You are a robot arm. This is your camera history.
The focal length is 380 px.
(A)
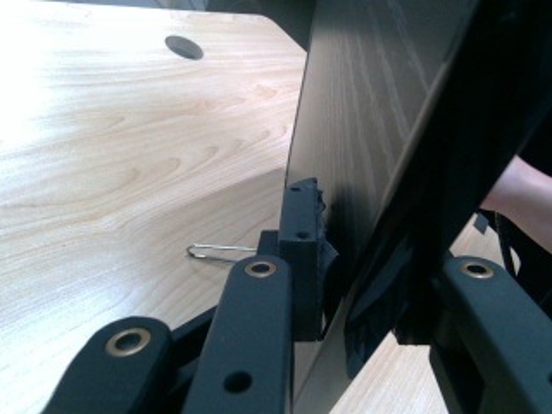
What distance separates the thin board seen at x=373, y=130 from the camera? 7.6 cm.
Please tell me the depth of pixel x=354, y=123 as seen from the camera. The depth is 9.3 cm.
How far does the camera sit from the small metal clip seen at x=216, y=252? Maybe 31.3 cm.
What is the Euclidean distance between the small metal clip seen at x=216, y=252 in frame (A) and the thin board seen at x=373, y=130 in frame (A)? Approximately 25.2 cm.
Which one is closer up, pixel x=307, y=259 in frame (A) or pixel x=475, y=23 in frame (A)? Should be pixel x=475, y=23 in frame (A).
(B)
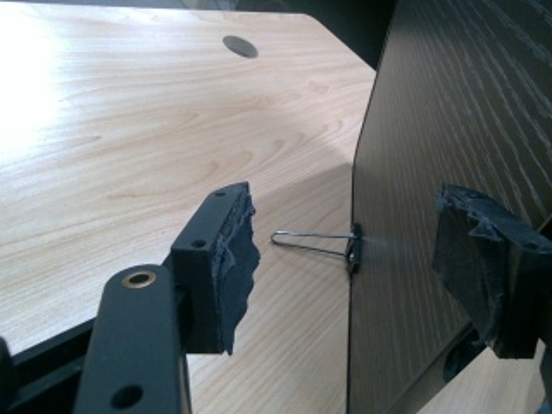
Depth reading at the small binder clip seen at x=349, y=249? Depth: 32.4 cm.
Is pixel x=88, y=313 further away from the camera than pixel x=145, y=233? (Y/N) N
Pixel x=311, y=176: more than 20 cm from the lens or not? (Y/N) Y
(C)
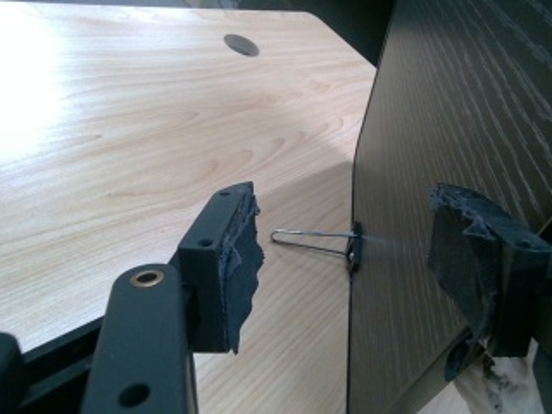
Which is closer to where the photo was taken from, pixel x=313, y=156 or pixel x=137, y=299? Pixel x=137, y=299 is nearer the lens.
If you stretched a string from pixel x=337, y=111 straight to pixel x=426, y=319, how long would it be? Close to 38.9 cm.
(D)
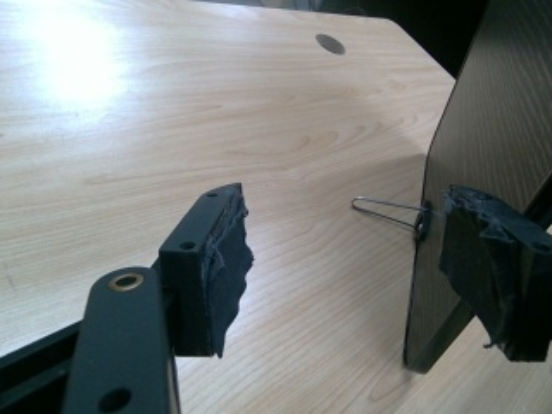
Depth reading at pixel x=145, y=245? Roughly 25.9 cm from the viewpoint.
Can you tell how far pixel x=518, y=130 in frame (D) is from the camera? 19.0 cm or so.
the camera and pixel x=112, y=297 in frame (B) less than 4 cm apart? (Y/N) N
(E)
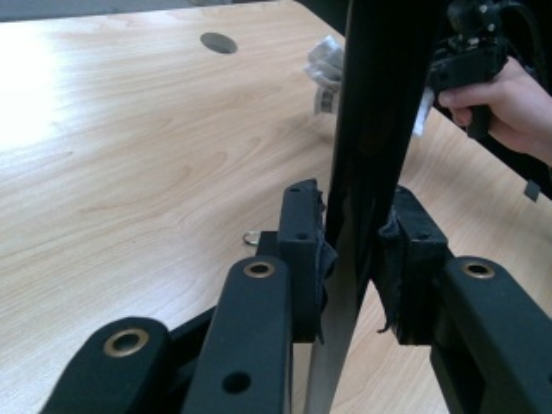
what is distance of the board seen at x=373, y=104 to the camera 7.1 cm or so.
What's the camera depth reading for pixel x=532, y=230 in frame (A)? Somewhere near 35.6 cm.
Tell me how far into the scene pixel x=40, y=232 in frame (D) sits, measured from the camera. I'd say 24.0 cm.
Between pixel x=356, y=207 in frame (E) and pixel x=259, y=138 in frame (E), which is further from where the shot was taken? Pixel x=259, y=138 in frame (E) is further away.
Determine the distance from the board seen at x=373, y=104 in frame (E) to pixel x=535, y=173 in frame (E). It's about 62.7 cm.
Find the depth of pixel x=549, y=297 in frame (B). It's 6.6 cm away.
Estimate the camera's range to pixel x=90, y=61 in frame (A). The depth is 39.5 cm.
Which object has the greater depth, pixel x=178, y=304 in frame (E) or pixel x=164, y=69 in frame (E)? Pixel x=164, y=69 in frame (E), by depth.
